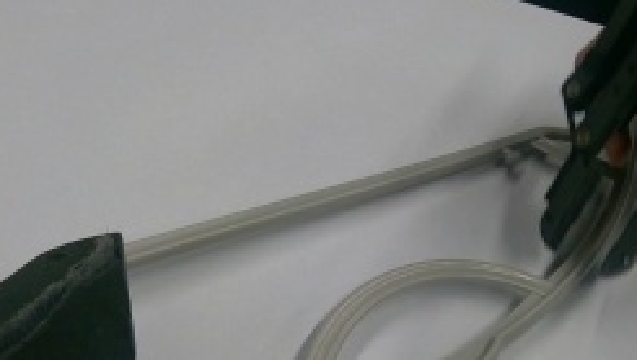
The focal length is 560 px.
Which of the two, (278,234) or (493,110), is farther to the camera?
(493,110)

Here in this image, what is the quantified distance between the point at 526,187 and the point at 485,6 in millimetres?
243

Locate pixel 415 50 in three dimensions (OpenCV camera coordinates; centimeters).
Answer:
(7.0, -9.2, 40.7)

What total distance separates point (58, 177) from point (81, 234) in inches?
1.58

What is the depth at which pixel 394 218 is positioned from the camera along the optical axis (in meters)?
0.268

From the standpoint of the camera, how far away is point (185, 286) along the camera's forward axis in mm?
225

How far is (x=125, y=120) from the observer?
12.00 inches

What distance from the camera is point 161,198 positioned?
0.862 ft

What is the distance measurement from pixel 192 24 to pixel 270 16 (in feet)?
0.189

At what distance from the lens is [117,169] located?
27.4cm

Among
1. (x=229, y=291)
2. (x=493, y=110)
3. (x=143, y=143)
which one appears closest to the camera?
(x=229, y=291)

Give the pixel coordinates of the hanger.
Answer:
[322,203]

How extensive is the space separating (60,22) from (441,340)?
314mm

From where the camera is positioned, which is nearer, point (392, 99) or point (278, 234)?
point (278, 234)

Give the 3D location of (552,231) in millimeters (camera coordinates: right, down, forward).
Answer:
(103, 23, 240)

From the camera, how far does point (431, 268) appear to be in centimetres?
24.3

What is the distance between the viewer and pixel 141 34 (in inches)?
14.88

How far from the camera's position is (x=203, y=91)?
1.099 ft
